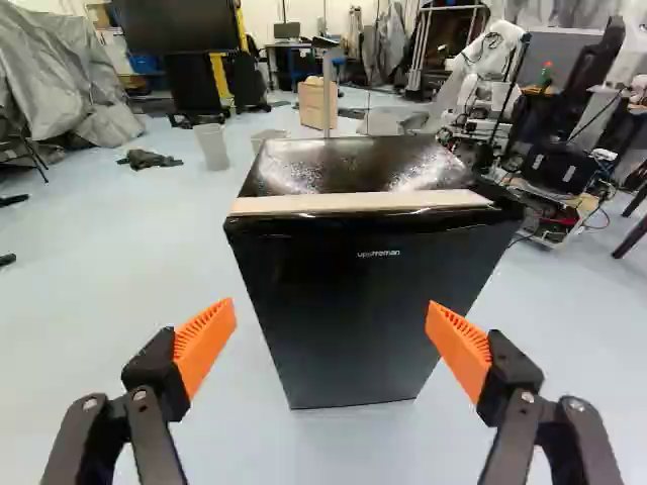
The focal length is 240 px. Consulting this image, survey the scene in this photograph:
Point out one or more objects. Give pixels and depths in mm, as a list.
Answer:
- pale strip [359, 202]: 401 mm
- pale floor [142, 248]: 1554 mm
- fridge [349, 313]: 507 mm

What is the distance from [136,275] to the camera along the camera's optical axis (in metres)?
1.36

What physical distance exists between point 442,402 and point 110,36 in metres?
6.17

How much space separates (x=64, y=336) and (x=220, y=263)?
74.3cm

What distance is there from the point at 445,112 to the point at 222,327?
2670mm

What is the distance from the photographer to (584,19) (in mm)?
2361

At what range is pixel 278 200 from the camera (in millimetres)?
408

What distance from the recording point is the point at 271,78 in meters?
6.59

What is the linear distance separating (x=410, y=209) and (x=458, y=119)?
2.27m

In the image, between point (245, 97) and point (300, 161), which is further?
point (245, 97)

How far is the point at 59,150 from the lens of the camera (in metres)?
2.68

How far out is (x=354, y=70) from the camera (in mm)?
7013

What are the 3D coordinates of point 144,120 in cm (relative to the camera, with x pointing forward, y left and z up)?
(425.7, 339.4, 234.6)

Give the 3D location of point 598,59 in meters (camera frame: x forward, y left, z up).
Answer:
(1.542, -1.810, 1.315)

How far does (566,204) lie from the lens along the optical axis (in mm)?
1294

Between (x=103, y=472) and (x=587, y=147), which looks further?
(x=587, y=147)

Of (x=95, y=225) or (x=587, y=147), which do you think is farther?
(x=95, y=225)

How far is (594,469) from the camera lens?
2.92 inches
